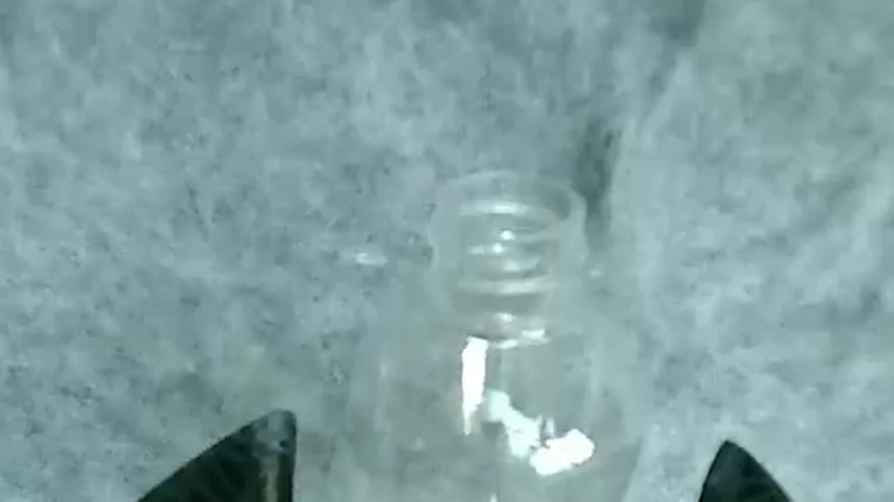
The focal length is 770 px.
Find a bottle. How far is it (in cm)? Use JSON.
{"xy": [490, 449], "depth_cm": 12.9}
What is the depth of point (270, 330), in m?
0.128
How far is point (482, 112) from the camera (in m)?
0.107
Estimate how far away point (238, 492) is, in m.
0.105
